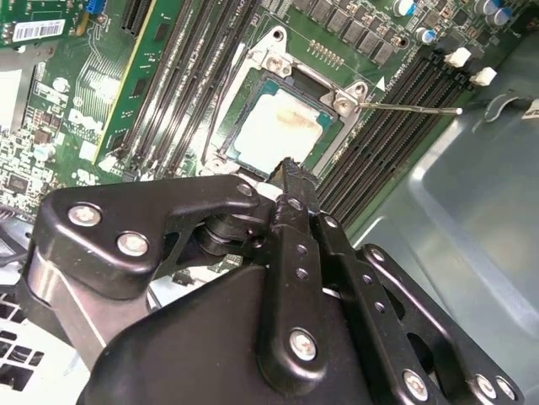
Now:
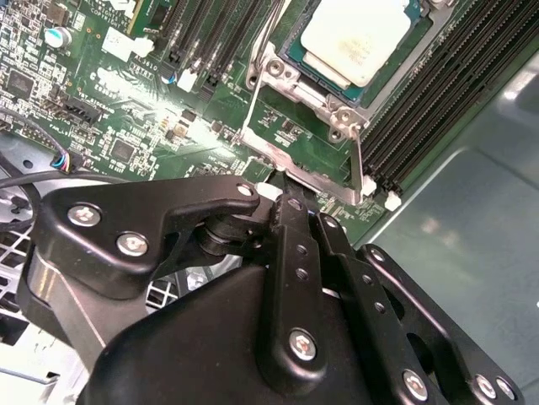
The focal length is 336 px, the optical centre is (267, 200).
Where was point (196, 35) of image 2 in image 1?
[152, 144]
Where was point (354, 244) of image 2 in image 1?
hidden
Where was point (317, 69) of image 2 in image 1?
[251, 165]
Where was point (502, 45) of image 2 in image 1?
[405, 136]
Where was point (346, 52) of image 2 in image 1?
[273, 152]
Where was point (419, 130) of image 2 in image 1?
[346, 202]
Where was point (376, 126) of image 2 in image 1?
hidden
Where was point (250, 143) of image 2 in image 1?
hidden
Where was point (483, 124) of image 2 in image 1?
[398, 197]
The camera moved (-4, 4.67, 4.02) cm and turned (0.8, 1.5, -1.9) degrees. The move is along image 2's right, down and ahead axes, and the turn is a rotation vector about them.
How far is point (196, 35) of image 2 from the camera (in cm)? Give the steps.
Same point in image 1: (152, 144)
Lens distortion: small
With the camera's turn undone = (152, 144) rotated by (-0.8, -1.5, 1.9) degrees = (144, 144)
Parallax in y = 144 − 35 = 109 px
Pixels from centre = 144 − 200 = -56 px
Depth = (focal length × move down − pixels from centre × move ahead) ÷ parallax = (336 × 4.67 − (-56) × 4.02) ÷ 109 = (1569.12 − (-225.12)) ÷ 109 = 1794.24 ÷ 109 = 16.5 cm
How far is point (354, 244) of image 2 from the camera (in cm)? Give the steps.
Same point in image 1: hidden, so can't triangulate
Depth ≈ 23.7 cm
